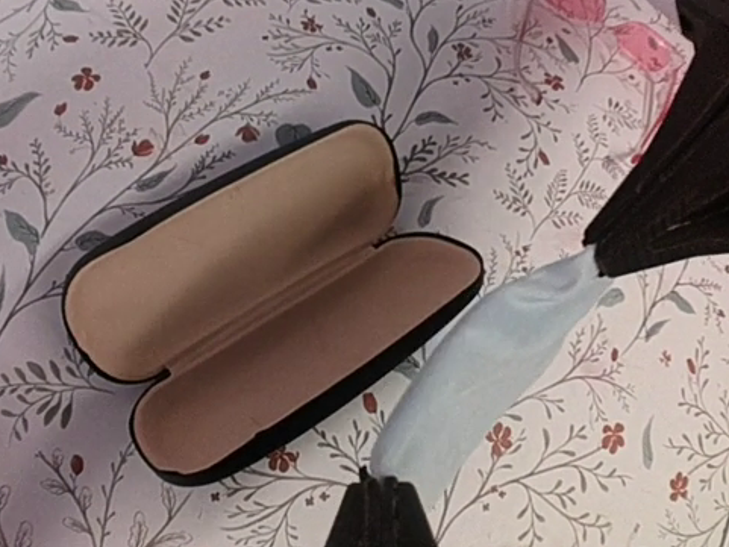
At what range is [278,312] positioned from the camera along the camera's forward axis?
217 mm

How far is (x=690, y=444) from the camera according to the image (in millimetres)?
264

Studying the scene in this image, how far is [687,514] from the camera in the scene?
0.25 meters

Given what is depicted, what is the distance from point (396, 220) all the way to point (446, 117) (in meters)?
0.08

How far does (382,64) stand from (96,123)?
17.3cm

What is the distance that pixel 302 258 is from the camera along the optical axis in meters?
0.22

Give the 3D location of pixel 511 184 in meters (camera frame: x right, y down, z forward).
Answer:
(0.087, -0.053, 0.294)

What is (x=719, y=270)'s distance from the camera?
0.33 meters

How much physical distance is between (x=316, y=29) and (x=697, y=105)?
0.24 metres

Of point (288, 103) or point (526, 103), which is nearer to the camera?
point (288, 103)

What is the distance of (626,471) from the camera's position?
9.69 inches

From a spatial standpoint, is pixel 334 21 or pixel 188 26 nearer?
pixel 188 26

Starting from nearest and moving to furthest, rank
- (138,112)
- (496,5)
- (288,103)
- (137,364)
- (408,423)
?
1. (408,423)
2. (137,364)
3. (138,112)
4. (288,103)
5. (496,5)

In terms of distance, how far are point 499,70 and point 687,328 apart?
21.9 centimetres

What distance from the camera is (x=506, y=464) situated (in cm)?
23.1

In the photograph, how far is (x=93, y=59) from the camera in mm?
248

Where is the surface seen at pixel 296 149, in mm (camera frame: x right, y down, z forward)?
(-28, -50, 202)

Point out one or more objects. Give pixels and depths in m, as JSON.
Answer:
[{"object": "black oval case", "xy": [270, 294], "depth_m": 0.218}, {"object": "light blue cloth", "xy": [505, 355], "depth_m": 0.122}]
